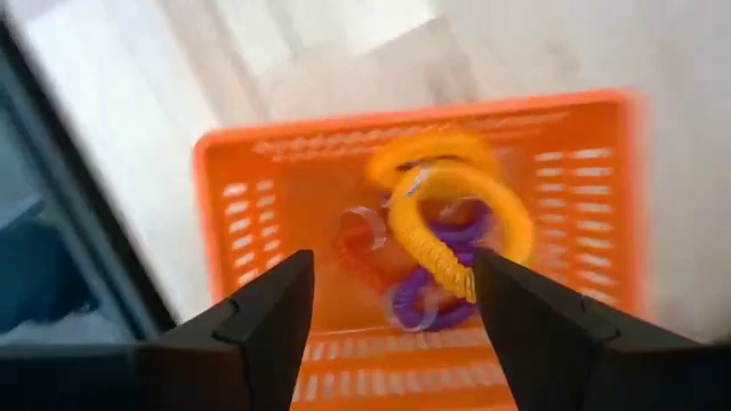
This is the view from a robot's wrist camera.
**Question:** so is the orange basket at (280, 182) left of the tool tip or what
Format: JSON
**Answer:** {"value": true}

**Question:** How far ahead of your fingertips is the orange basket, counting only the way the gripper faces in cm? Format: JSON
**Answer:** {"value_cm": 8}

